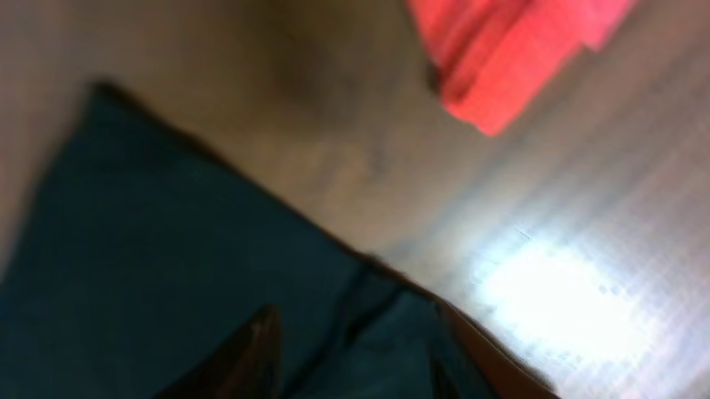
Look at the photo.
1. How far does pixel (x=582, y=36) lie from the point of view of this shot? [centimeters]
roughly 13.3 centimeters
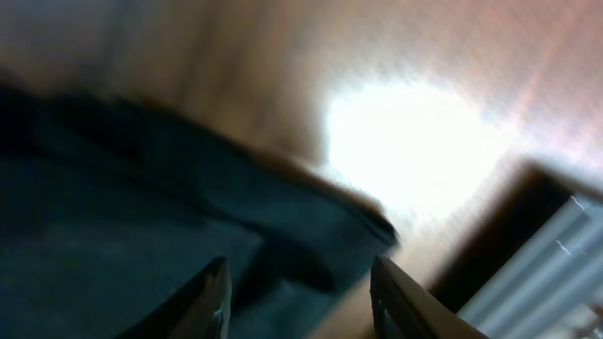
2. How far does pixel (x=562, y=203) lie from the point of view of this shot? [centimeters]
roughly 12.6 centimeters
